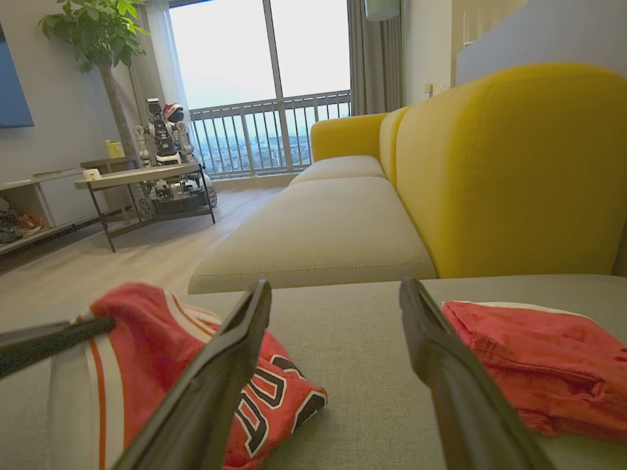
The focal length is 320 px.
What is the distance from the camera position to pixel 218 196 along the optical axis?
3.758m

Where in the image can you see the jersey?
(153,352)

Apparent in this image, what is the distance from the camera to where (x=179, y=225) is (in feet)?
8.770

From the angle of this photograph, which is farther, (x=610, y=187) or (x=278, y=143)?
(x=278, y=143)

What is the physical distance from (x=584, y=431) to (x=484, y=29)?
6.219 feet

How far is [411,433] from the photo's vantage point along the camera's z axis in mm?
232

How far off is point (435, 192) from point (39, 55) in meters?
3.511

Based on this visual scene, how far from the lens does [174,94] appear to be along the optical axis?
407.6 centimetres

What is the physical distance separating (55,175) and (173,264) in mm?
1338

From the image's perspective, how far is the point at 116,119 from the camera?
11.216ft

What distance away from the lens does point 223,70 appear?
4072 mm

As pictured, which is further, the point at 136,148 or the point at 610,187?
the point at 136,148

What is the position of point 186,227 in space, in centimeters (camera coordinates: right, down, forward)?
(-98.6, -5.4, 257.2)

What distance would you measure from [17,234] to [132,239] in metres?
0.688

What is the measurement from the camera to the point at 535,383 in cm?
21.5

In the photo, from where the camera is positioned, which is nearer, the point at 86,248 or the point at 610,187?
the point at 610,187

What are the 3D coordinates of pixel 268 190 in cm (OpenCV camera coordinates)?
(-52.1, -50.3, 381.0)

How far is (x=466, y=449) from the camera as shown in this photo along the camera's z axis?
0.056m
